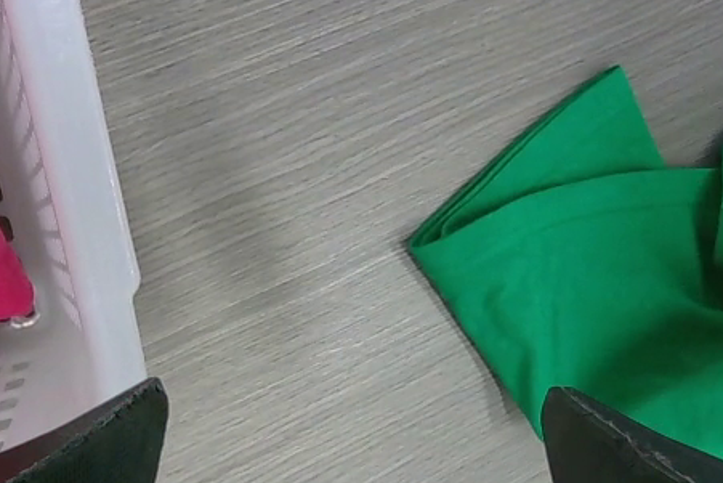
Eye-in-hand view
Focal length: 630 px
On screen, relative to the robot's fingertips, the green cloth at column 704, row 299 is higher.
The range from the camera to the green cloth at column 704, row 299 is 34.8cm.
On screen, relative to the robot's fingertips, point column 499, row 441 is lower.
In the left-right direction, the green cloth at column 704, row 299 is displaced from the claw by 18.9cm to the right.
